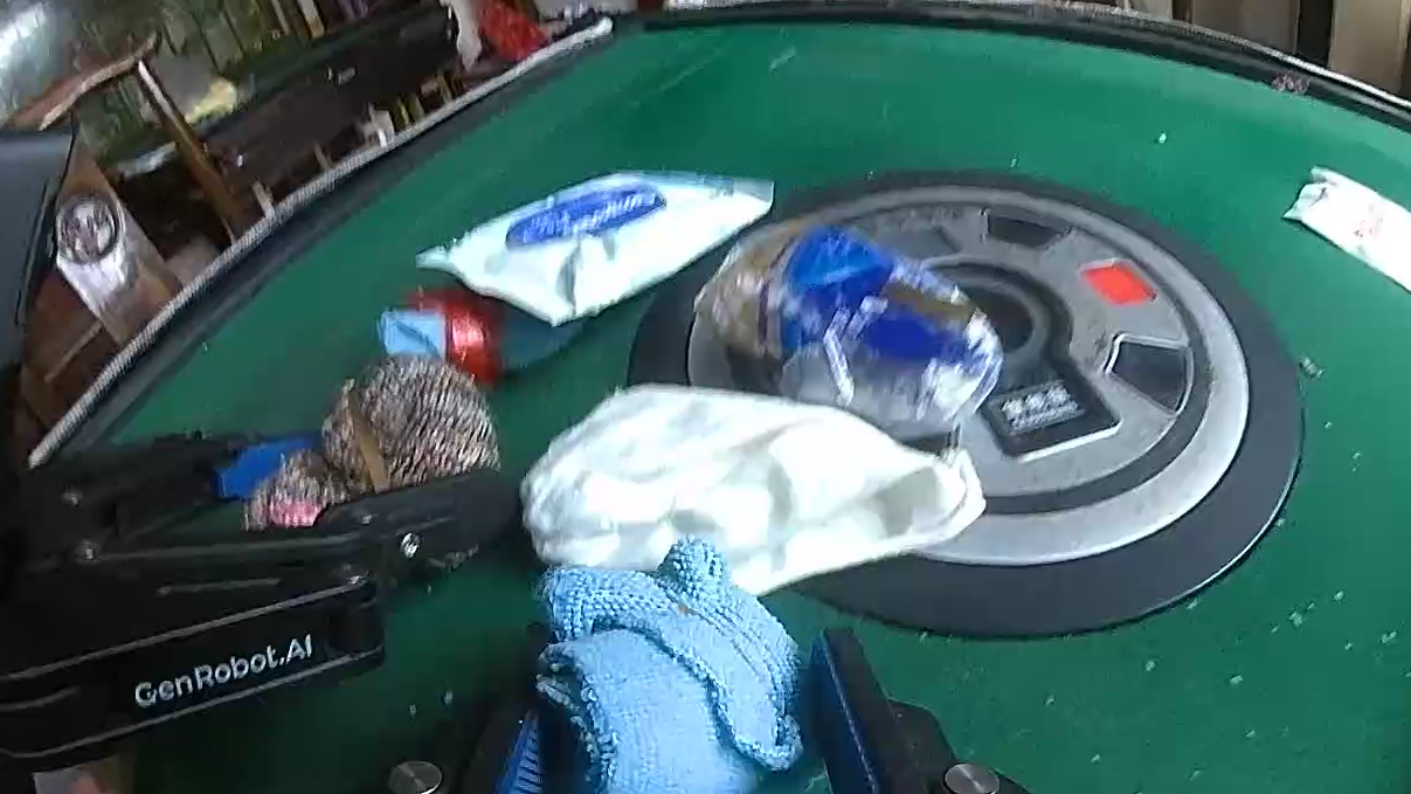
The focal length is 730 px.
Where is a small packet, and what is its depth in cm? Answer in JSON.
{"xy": [836, 319], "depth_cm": 19.4}
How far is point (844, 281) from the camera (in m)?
0.197
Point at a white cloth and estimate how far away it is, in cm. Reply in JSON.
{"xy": [790, 488], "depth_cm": 16.2}
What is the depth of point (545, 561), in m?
0.194
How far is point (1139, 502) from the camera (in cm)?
16.4
